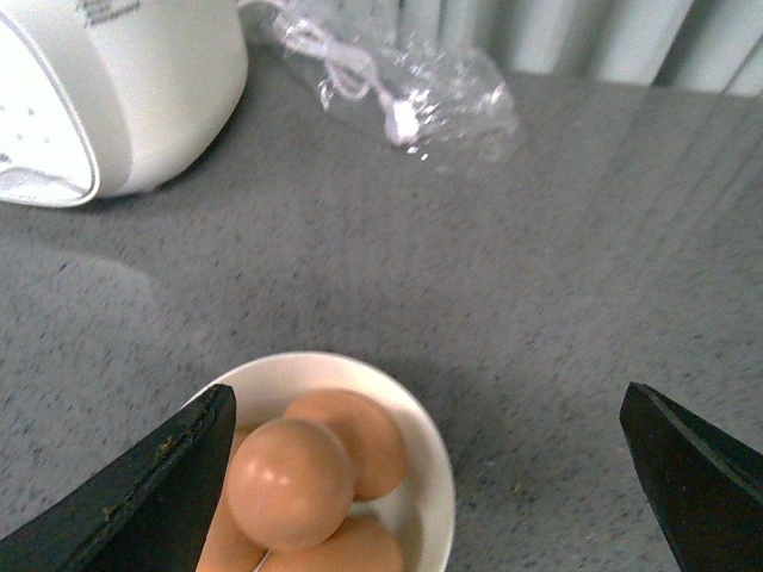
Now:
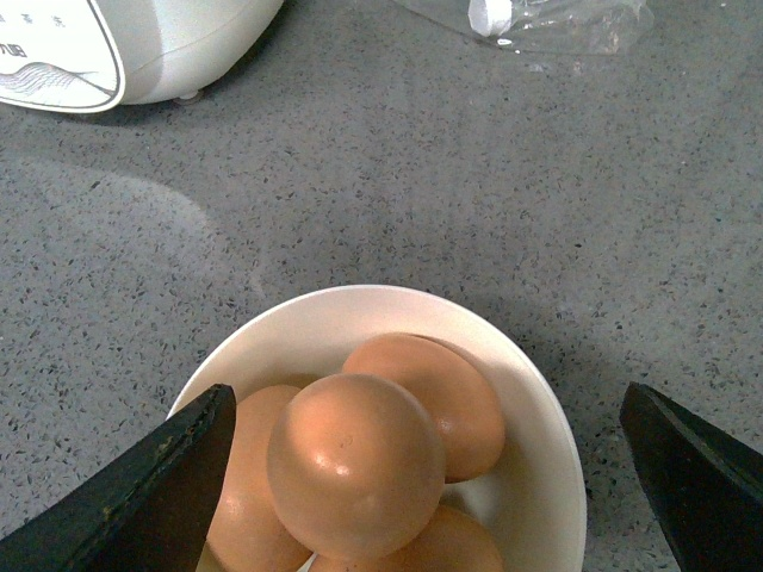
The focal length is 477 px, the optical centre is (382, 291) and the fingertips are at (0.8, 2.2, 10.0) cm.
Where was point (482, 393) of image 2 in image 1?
[388, 433]
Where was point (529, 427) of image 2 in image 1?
[422, 458]
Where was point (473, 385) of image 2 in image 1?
[382, 427]
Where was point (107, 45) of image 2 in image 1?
[87, 156]
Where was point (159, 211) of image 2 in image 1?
[123, 289]
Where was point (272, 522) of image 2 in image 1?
[232, 532]
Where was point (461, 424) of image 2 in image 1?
[372, 456]
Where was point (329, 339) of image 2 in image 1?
[273, 394]
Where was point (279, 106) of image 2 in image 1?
[228, 199]
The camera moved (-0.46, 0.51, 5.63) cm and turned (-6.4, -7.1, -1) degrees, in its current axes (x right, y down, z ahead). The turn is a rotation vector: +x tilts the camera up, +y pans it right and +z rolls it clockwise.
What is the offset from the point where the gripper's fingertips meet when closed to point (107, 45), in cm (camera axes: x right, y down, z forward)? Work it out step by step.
Same point in image 1: (87, 156)
Lens distortion: small
With the camera's turn undone = (87, 156) rotated by (6.4, 7.1, 1) degrees = (157, 103)
Disparity in y = 103 - 45 = 58 px
Pixels from centre = 103 - 291 = -188 px
Depth = (focal length * move down - pixels from centre * move ahead) / disparity = (477 * 0.51 - (-188) * 5.63) / 58 = (243.27 - (-1058.44)) / 58 = 1301.71 / 58 = 22.4 cm
Right of the camera ~ -13.1 cm
Down from the camera ~ -11.7 cm
From the fingertips = (right, down, depth) - fingertips = (-13.1, -11.7, 22.4) - (0.8, 2.2, 10.0) = (-13.9, -13.9, 12.4) cm
Between the fingers? no
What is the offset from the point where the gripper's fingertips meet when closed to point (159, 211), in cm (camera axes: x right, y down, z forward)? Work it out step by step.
Same point in image 1: (123, 289)
Lens distortion: small
With the camera's turn undone = (123, 289) rotated by (6.4, 7.1, 1) degrees = (194, 233)
Disparity in x = 194 - 159 = 35 px
Pixels from centre = 194 - 382 = -188 px
Depth = (focal length * move right - pixels from centre * move ahead) / disparity = (477 * (-0.46) - (-188) * 5.63) / 35 = (-219.42 - (-1058.44)) / 35 = 839.02 / 35 = 24.0 cm
Right of the camera ~ -11.4 cm
Down from the camera ~ -4.1 cm
From the fingertips = (right, down, depth) - fingertips = (-11.4, -4.1, 24.0) - (0.8, 2.2, 10.0) = (-12.2, -6.3, 14.0) cm
Between the fingers? no
